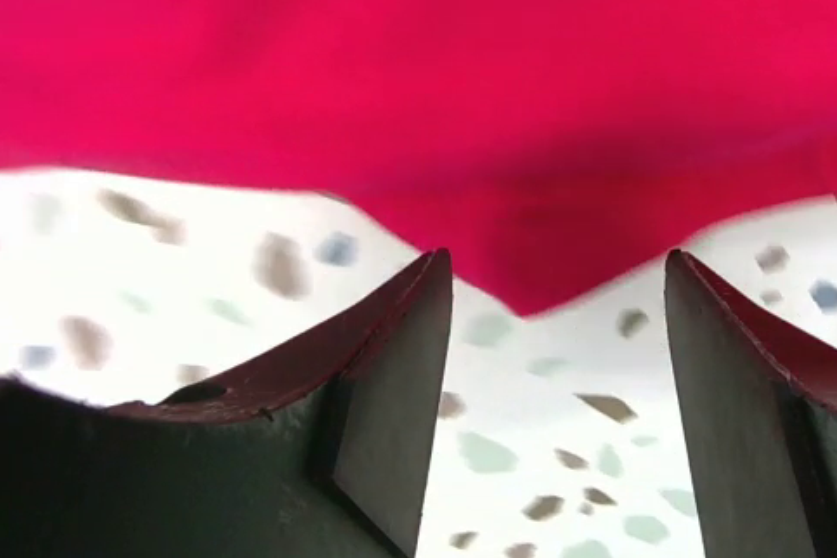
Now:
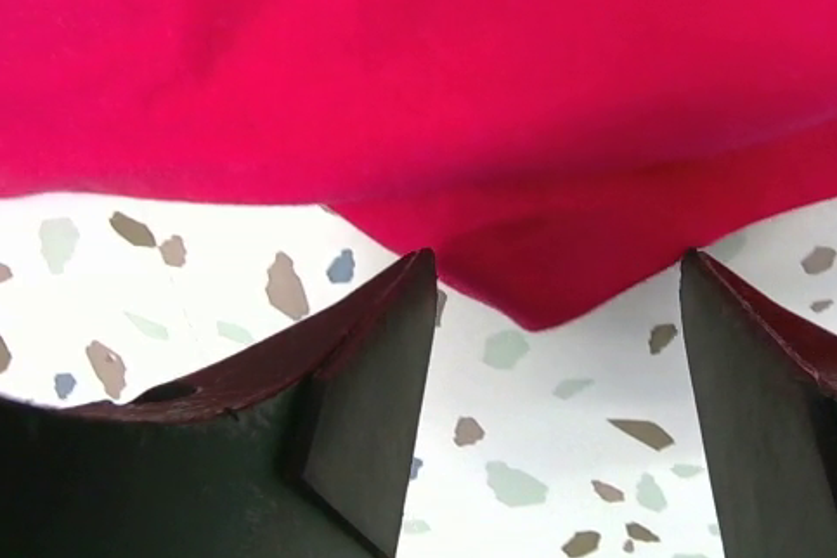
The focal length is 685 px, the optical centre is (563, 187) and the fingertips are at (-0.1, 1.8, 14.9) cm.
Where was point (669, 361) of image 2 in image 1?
[638, 345]
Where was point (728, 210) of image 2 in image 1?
[700, 213]
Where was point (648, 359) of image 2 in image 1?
[618, 341]
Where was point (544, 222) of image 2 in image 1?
[535, 218]
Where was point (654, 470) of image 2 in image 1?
[614, 440]
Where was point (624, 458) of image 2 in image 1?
[588, 429]
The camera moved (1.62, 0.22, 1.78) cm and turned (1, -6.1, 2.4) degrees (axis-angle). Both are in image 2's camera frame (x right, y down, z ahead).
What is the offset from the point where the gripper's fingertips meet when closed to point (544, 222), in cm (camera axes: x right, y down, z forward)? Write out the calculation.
Match in image 1: (535, 218)
Lens distortion: small
Without the rotation = (535, 218) rotated by (-1, 6.1, -2.4) degrees = (610, 230)
Shift in x = 610 − 544 = 66 px
Pixels from centre = 610 − 563 = 47 px
Depth = (focal length × move right − pixels from centre × move ahead) / shift = (685 × 1.62 − 47 × 1.78) / 66 = (1109.7 − 83.66) / 66 = 1026.04 / 66 = 15.5 cm
Right of the camera = (x − centre x) × depth / focal length = (544 − 563) × 15.5 / 685 = -0.4 cm
Down from the camera = (y − centre y) × depth / focal length = (222 − 187) × 15.5 / 685 = 0.8 cm
From the fingertips = (right, down, depth) − fingertips = (-0.4, 0.8, 15.5) − (-0.1, 1.8, 14.9) = (-0.3, -1.0, 0.6) cm
Between the fingers? maybe
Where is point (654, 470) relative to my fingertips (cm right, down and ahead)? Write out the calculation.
Match in image 1: (614, 440)
Lens distortion: small
Without the rotation = (614, 440) rotated by (-1, 6.1, -2.4) degrees = (700, 454)
Shift in x = 700 − 654 = 46 px
Pixels from centre = 700 − 563 = 137 px
Depth = (focal length × move right − pixels from centre × move ahead) / shift = (685 × 1.62 − 137 × 1.78) / 46 = (1109.7 − 243.86) / 46 = 865.84 / 46 = 18.8 cm
Right of the camera = (x − centre x) × depth / focal length = (654 − 563) × 18.8 / 685 = 2.5 cm
Down from the camera = (y − centre y) × depth / focal length = (470 − 187) × 18.8 / 685 = 7.8 cm
From the fingertips = (right, down, depth) − fingertips = (2.5, 7.8, 18.8) − (-0.1, 1.8, 14.9) = (2.6, 6.0, 3.9) cm
Between the fingers? no
